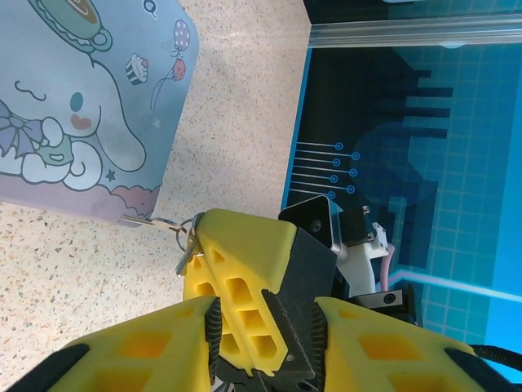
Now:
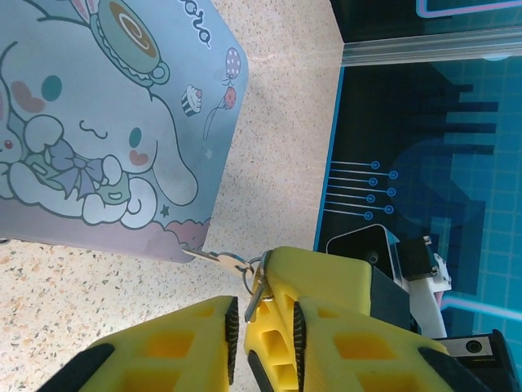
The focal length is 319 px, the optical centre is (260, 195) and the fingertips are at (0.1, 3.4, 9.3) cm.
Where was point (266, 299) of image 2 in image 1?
[197, 254]
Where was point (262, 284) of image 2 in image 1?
[193, 242]
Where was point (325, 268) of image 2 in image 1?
[253, 228]
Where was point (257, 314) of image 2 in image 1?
[189, 269]
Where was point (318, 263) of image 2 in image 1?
[246, 223]
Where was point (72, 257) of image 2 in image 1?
[21, 224]
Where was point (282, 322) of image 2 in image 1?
[212, 274]
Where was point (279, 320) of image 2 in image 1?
[209, 273]
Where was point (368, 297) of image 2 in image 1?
[288, 253]
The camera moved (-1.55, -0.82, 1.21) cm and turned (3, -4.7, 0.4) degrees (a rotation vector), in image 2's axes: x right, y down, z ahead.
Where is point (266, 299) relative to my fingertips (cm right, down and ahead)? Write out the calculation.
In image 1: (197, 254)
Lens distortion: small
Without the rotation = (197, 254) rotated by (-3, 4.7, -0.4) degrees = (224, 271)
Shift in x = 224 − 266 = -42 px
Pixels from centre = 224 − 260 = -36 px
Depth = (focal length × move right − pixels from centre × move ahead) ÷ shift = (319 × (-1.55) − (-36) × 1.21) ÷ (-42) = (-494.45 − (-43.56)) ÷ (-42) = -450.89 ÷ (-42) = 10.7 cm
Right of the camera = (x − centre x) × depth ÷ focal length = (266 − 260) × 10.7 ÷ 319 = 0.2 cm
Down from the camera = (y − centre y) × depth ÷ focal length = (299 − 195) × 10.7 ÷ 319 = 3.5 cm
From the fingertips = (right, down, depth) − fingertips = (0.2, 3.5, 10.7) − (0.1, 3.4, 9.3) = (0.1, 0.1, 1.4) cm
Between the fingers? maybe
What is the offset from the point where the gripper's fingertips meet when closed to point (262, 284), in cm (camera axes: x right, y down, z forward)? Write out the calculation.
In image 1: (193, 242)
Lens distortion: small
Without the rotation = (193, 242) rotated by (-3, 4.7, -0.4) degrees = (220, 259)
Shift in x = 220 − 262 = -42 px
Pixels from centre = 220 − 260 = -40 px
Depth = (focal length × move right − pixels from centre × move ahead) ÷ shift = (319 × (-1.55) − (-40) × 1.21) ÷ (-42) = (-494.45 − (-48.4)) ÷ (-42) = -446.05 ÷ (-42) = 10.6 cm
Right of the camera = (x − centre x) × depth ÷ focal length = (262 − 260) × 10.6 ÷ 319 = 0.1 cm
Down from the camera = (y − centre y) × depth ÷ focal length = (284 − 195) × 10.6 ÷ 319 = 3.0 cm
From the fingertips = (right, down, depth) − fingertips = (0.1, 3.0, 10.6) − (0.1, 3.4, 9.3) = (0.0, -0.4, 1.3) cm
Between the fingers? maybe
